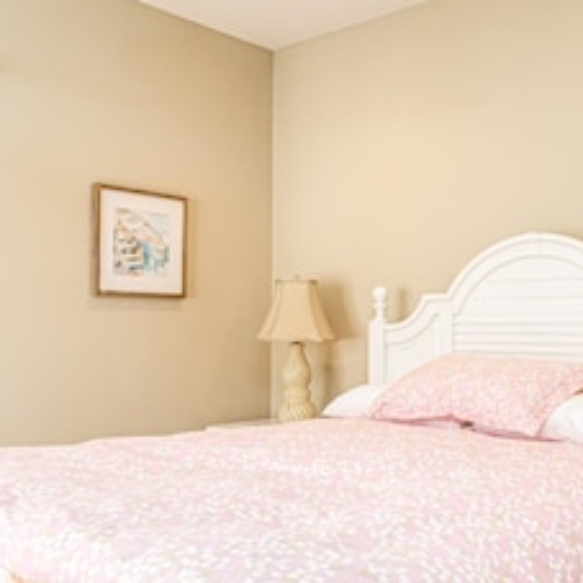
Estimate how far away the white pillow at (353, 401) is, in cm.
316.6
